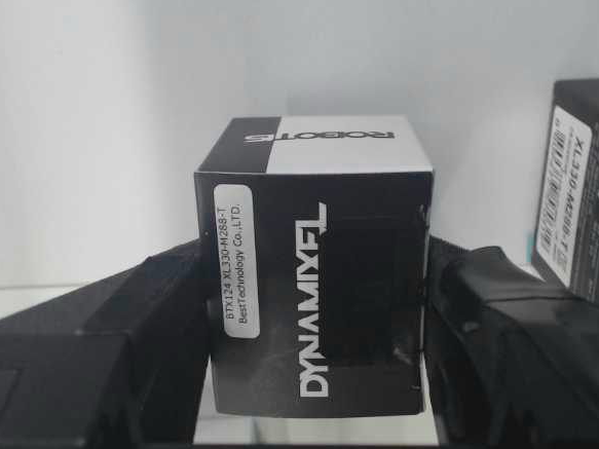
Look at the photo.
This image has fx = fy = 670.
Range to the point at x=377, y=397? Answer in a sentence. That's 14.6 cm.
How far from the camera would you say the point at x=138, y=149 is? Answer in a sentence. It's 19.8 cm away.
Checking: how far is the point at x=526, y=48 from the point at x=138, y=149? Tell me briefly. Straight line: 11.5 cm.
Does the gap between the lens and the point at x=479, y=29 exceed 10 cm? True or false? True
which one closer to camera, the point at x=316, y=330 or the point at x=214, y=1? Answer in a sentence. Pretty sure it's the point at x=316, y=330.
